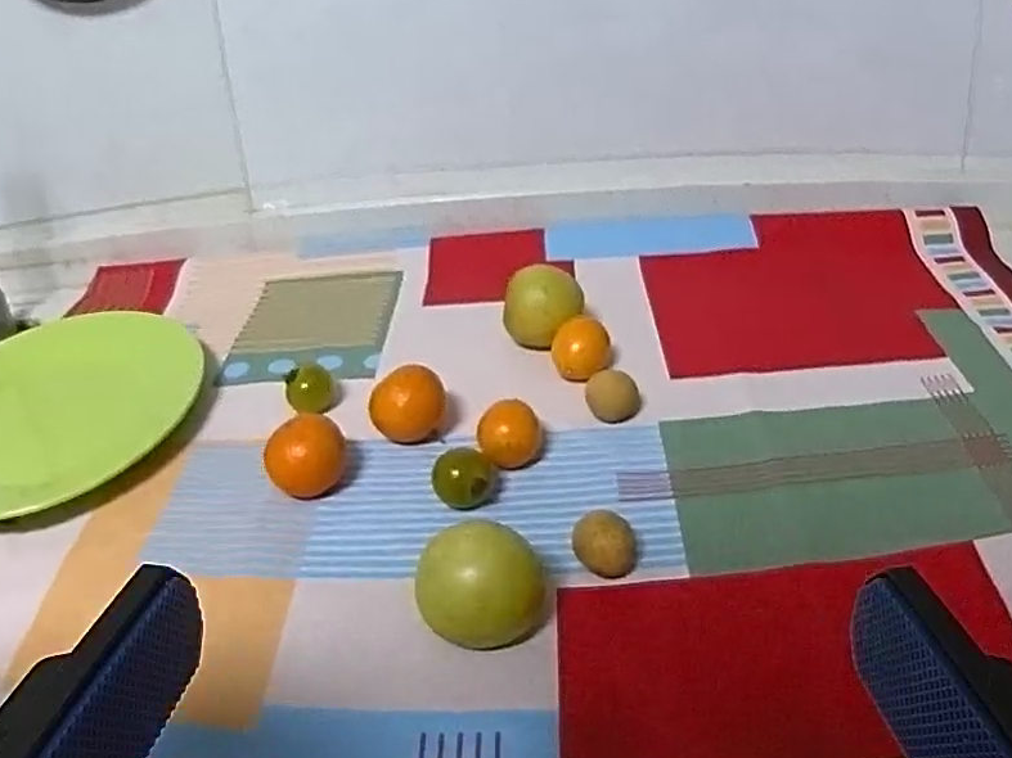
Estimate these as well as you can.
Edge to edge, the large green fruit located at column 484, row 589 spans 4.9 cm.
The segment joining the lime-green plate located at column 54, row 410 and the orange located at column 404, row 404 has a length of 25.0 cm.
